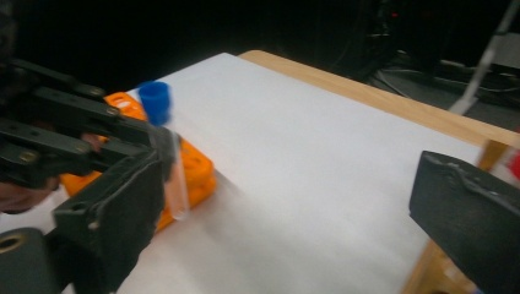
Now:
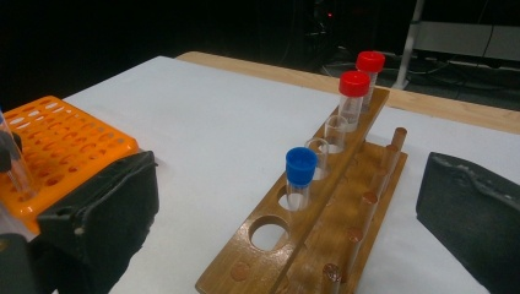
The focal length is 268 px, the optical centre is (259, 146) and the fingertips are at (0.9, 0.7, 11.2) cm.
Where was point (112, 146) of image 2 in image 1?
[189, 167]
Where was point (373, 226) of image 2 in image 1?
out of view
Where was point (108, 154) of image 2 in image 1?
[186, 176]
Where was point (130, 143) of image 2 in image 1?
[206, 166]
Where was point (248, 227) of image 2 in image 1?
out of view
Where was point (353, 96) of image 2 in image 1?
out of view
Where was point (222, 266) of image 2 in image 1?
out of view
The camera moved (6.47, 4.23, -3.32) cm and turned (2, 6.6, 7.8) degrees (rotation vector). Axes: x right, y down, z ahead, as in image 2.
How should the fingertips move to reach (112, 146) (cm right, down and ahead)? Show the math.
Same point in image 1: (189, 167)
Lens distortion: small
With the camera's turn undone = (189, 167) rotated by (-2, -6.6, -7.8) degrees = (159, 189)
Shift in x = 159 - 112 = 47 px
Pixels from centre = 159 - 259 = -100 px
Depth = (focal length * move right - pixels from centre * move ahead) / shift = (268 * 6.47 - (-100) * (-3.32)) / 47 = (1733.96 - 332) / 47 = 1401.96 / 47 = 29.8 cm
Right of the camera ≈ -16.5 cm
Down from the camera ≈ 0.0 cm
Offset = (right, down, depth) - fingertips = (-16.5, 0.0, 29.8) - (0.9, 0.7, 11.2) = (-17.4, -0.7, 18.6) cm
If I closed now, would that point be between the fingertips? no
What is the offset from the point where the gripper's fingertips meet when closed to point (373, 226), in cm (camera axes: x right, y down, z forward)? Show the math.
Same point in image 1: out of view, so can't triangulate
Depth by eye ≈ 22.5 cm
Right of the camera = (x - centre x) * depth / focal length = (373 - 259) * 22.5 / 268 = 9.6 cm
Down from the camera = (y - centre y) * depth / focal length = (226 - 146) * 22.5 / 268 = 6.7 cm
Offset = (right, down, depth) - fingertips = (9.6, 6.7, 22.5) - (0.9, 0.7, 11.2) = (8.7, 6.0, 11.3) cm
If I closed now, would that point be between the fingertips? no
